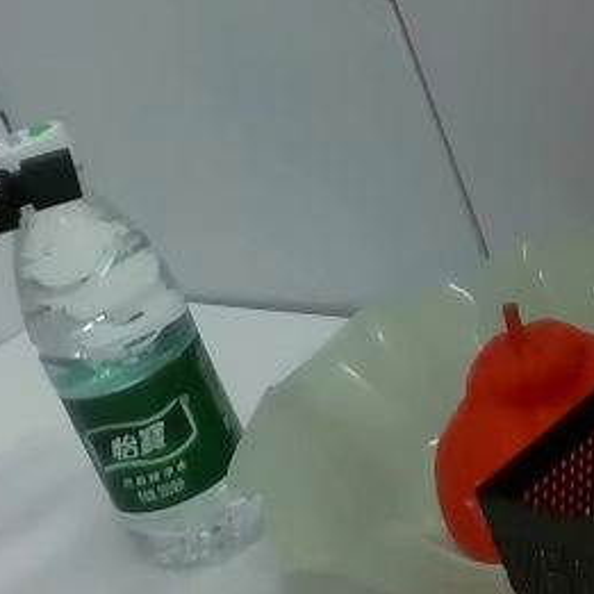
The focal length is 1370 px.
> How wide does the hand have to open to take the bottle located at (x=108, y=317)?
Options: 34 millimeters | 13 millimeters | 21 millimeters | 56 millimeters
56 millimeters
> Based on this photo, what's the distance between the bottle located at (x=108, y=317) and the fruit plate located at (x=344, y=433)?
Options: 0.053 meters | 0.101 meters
0.101 meters
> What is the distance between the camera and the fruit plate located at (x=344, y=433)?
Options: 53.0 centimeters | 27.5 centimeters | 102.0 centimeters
53.0 centimeters
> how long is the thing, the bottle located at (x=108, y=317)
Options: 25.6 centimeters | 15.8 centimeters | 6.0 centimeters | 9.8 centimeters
15.8 centimeters
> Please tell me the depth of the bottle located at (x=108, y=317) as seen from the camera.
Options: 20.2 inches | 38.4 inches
20.2 inches
